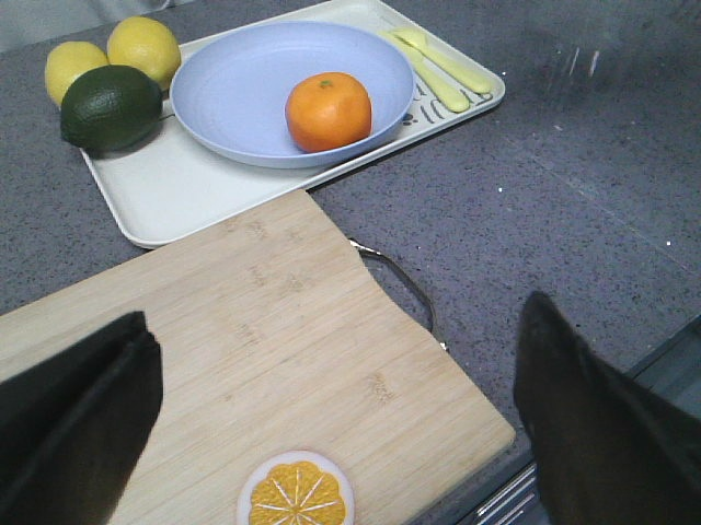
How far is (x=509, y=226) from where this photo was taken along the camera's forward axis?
41.8cm

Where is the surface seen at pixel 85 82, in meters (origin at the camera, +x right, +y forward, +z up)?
(-0.215, 0.439, 0.126)

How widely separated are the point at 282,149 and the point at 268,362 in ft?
0.72

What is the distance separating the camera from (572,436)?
8.5cm

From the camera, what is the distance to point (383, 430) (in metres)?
0.30

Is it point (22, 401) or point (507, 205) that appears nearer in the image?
point (22, 401)

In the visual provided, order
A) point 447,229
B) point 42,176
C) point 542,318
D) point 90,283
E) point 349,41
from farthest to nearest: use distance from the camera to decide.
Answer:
1. point 349,41
2. point 42,176
3. point 447,229
4. point 90,283
5. point 542,318

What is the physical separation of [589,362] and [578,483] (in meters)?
0.02

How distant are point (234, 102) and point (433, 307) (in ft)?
0.98

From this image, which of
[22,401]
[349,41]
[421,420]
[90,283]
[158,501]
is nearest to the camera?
[22,401]

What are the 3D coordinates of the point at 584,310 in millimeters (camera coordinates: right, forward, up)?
(158, 366, -49)

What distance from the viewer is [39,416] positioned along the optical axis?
0.228ft

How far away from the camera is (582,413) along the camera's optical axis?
0.273ft

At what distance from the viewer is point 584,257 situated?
0.40 meters

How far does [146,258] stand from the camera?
0.38m

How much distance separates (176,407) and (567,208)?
1.052 feet

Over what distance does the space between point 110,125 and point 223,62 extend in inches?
6.02

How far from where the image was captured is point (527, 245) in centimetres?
40.5

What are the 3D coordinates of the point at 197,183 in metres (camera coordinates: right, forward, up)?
(-0.129, 0.451, 0.046)

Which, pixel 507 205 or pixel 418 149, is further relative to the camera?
pixel 418 149

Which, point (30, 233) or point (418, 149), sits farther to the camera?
point (418, 149)

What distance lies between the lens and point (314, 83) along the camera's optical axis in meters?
0.44

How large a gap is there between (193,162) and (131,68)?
92mm
